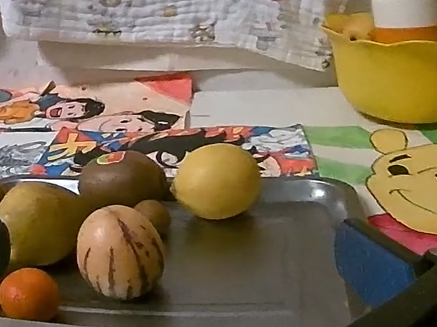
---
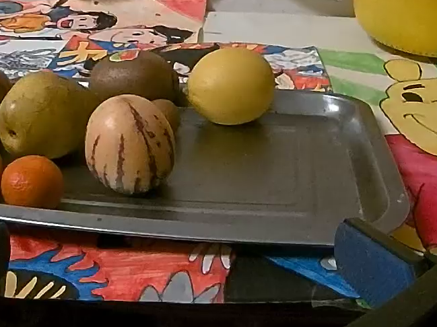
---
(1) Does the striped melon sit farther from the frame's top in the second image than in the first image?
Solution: no
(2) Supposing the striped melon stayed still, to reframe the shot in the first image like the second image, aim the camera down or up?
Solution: down
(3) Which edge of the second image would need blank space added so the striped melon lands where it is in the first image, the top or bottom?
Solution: top
